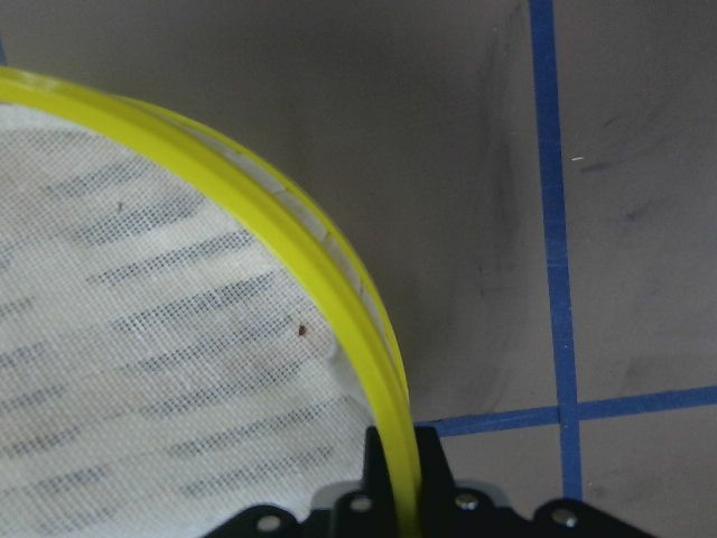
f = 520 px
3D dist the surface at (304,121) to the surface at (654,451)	23.8 cm
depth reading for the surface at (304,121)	23.3 cm
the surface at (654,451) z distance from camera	26.3 cm
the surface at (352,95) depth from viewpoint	23.0 cm
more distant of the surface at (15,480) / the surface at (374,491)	the surface at (15,480)
